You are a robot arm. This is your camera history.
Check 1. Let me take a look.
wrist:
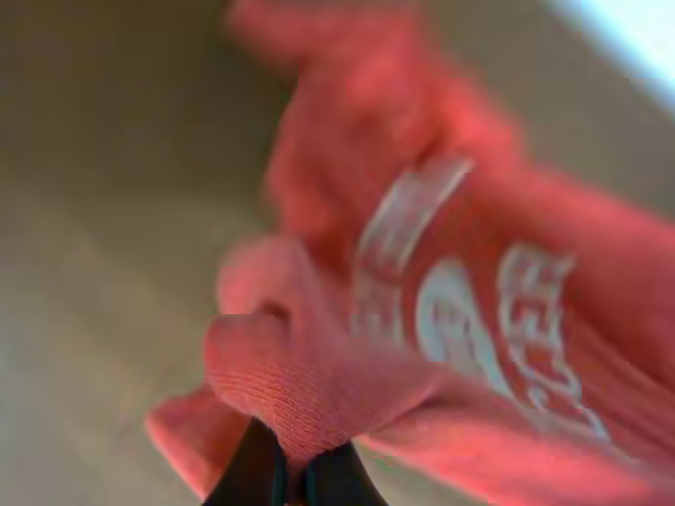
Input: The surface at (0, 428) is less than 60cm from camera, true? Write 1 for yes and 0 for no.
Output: 1
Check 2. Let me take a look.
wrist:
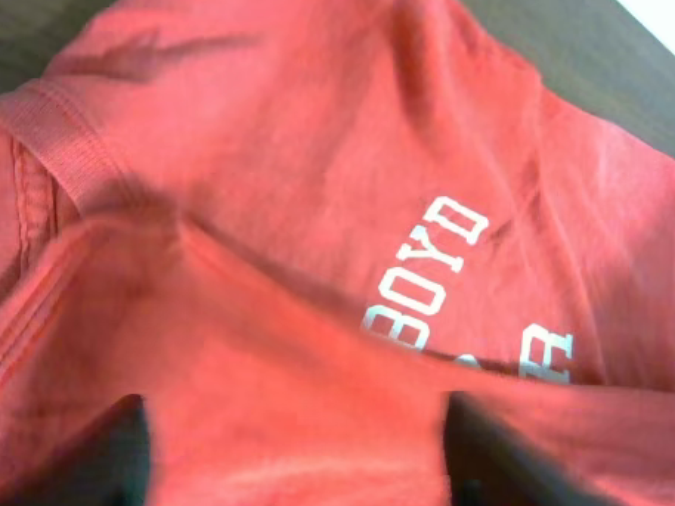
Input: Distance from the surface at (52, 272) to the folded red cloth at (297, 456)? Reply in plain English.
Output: The distance from the folded red cloth at (297, 456) to the surface at (52, 272) is 10.9cm.
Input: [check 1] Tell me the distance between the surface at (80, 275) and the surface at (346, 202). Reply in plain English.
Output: From the surface at (80, 275) to the surface at (346, 202) it is 18.2cm.
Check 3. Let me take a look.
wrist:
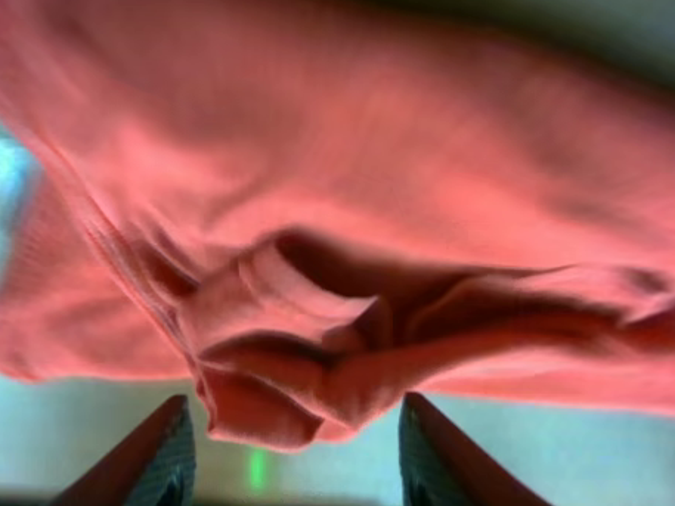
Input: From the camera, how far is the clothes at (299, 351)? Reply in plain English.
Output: The distance from the camera to the clothes at (299, 351) is 15.2cm.
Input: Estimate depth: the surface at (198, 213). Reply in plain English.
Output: The camera's distance to the surface at (198, 213) comes out to 12.5cm.
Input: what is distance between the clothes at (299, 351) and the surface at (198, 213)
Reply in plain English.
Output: The straight-line distance between the clothes at (299, 351) and the surface at (198, 213) is 5.6cm.
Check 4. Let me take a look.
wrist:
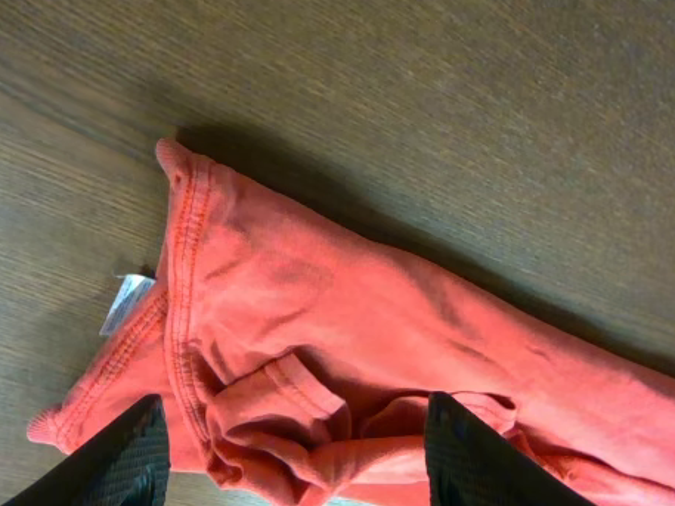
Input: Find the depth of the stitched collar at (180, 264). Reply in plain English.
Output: Measured from the camera, the stitched collar at (180, 264) is 18.4cm away.
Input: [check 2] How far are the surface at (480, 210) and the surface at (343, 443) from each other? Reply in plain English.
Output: The surface at (480, 210) and the surface at (343, 443) sit about 15.2cm from each other.
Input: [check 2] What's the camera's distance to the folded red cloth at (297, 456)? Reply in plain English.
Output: The distance from the camera to the folded red cloth at (297, 456) is 18.0cm.
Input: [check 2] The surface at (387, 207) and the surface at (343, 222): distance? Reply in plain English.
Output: The 3D distance between the surface at (387, 207) and the surface at (343, 222) comes to 2.8cm.
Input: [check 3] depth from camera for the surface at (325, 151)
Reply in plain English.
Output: The estimated depth of the surface at (325, 151) from the camera is 11.8cm.
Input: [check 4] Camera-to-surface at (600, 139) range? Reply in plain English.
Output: From where the picture was taken, the surface at (600, 139) is about 23.6cm away.
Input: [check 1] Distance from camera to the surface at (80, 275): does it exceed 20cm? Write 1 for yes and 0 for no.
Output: 1
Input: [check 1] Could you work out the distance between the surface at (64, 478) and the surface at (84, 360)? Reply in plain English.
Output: Taking depth into account, the surface at (64, 478) and the surface at (84, 360) are 7.0cm apart.
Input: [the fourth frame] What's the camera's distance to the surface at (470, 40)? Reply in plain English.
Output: The depth of the surface at (470, 40) is 20.5cm.
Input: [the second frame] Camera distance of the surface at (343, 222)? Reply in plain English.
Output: Judging by eye, the surface at (343, 222) is 22.1cm from the camera.
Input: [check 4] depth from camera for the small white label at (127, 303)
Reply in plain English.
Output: The small white label at (127, 303) appears at a camera distance of 21.0cm.
